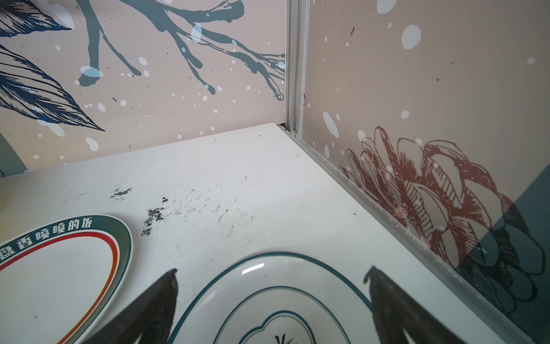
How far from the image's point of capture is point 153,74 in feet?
1.269

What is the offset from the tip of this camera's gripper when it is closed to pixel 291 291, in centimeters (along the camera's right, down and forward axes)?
(1.8, 6.4, 9.9)

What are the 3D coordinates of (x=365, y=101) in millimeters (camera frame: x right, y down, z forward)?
(147, -102, 312)

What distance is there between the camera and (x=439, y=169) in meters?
0.235

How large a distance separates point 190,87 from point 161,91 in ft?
0.186

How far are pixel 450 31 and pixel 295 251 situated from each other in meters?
0.268

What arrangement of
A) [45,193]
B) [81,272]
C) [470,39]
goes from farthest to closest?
[45,193] > [81,272] > [470,39]

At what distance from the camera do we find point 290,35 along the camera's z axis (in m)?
0.434

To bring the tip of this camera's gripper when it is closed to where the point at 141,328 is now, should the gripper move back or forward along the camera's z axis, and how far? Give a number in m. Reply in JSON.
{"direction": "back", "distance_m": 0.026}

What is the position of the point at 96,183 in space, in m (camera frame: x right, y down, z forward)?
(-0.306, 0.024, 0.332)

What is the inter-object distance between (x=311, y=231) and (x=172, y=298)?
18.7 cm

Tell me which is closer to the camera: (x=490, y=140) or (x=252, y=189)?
(x=490, y=140)

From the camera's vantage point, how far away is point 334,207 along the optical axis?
28.0cm

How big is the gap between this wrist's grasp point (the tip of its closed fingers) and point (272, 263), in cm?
12.7

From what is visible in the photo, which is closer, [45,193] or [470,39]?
[470,39]

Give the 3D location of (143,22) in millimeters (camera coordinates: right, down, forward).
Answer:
(-234, -246, 346)

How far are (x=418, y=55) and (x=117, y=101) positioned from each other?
1.662 feet

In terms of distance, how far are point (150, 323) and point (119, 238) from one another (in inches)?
8.32

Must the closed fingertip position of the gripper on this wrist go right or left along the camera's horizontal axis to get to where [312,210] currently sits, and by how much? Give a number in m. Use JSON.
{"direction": "right", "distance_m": 0.056}

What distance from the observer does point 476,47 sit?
0.584 ft

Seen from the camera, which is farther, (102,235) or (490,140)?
(102,235)

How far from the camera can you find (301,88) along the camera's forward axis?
1.571 ft

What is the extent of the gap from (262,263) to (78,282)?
0.196 metres

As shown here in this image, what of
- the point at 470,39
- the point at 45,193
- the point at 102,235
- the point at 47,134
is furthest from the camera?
the point at 47,134

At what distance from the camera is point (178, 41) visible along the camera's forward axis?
1.238 ft

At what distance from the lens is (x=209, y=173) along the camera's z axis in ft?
1.147

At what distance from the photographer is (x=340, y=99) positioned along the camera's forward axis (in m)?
0.364
